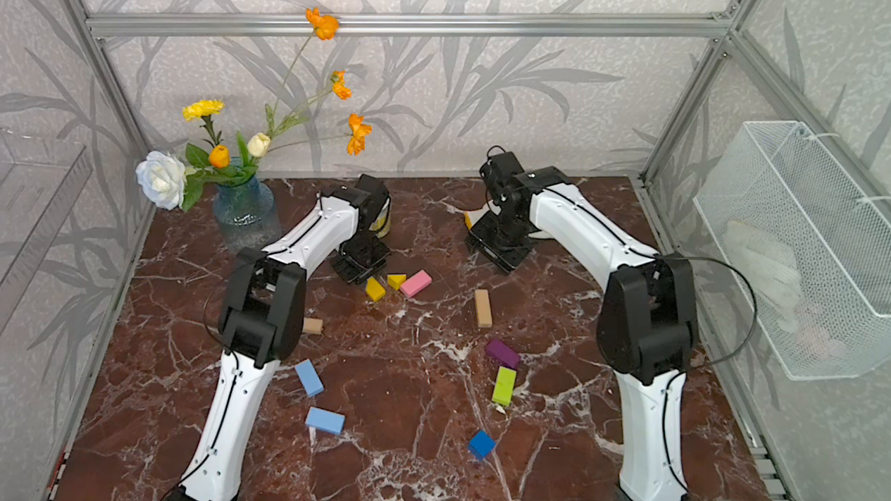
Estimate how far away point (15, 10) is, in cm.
80.9
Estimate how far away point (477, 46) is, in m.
1.03
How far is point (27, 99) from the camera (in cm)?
84.2
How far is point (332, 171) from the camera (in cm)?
126.9
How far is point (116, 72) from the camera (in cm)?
103.6
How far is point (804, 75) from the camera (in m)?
0.83
